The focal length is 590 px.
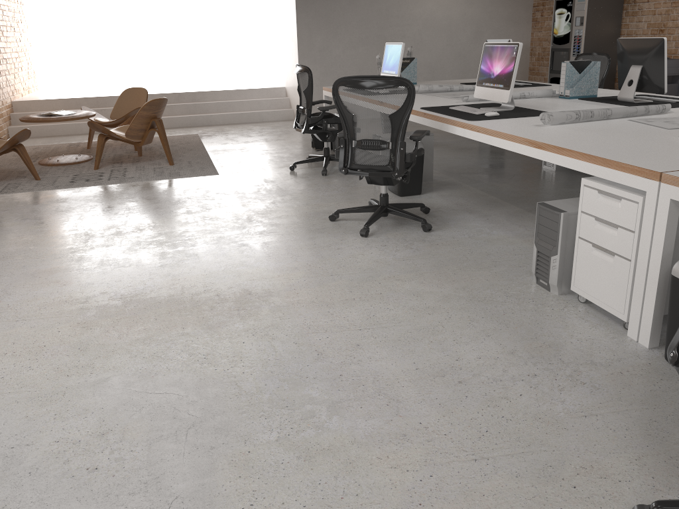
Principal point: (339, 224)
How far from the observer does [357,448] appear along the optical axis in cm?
199

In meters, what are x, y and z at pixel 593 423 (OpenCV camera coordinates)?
(0.90, 0.70, 2.08)

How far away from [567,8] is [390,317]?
729 centimetres

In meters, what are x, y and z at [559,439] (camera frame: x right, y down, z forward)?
(0.75, 0.73, 2.00)

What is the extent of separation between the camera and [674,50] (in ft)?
25.0

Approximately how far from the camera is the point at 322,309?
9.87 ft

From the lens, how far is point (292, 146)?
7.58m

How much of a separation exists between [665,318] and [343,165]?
218cm

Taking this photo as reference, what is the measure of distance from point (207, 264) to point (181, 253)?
301mm

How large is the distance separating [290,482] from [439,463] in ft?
1.59

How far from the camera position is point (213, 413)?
7.21ft

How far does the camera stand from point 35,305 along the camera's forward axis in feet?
10.3

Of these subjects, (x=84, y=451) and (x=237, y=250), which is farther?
(x=237, y=250)

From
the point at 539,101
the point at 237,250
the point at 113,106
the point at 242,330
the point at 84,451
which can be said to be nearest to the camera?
the point at 84,451

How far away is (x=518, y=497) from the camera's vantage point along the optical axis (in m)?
1.76

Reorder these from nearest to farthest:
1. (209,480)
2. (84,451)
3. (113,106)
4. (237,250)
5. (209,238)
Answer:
(209,480)
(84,451)
(237,250)
(209,238)
(113,106)

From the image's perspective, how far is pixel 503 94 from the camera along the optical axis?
420 cm

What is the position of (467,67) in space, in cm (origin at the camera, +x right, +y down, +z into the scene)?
(224, -274, 1026)

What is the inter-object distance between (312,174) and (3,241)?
9.37ft

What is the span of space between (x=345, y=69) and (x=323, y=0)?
1122 mm

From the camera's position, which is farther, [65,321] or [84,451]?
[65,321]

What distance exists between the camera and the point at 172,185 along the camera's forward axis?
570 cm

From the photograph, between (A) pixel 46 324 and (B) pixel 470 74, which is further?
(B) pixel 470 74
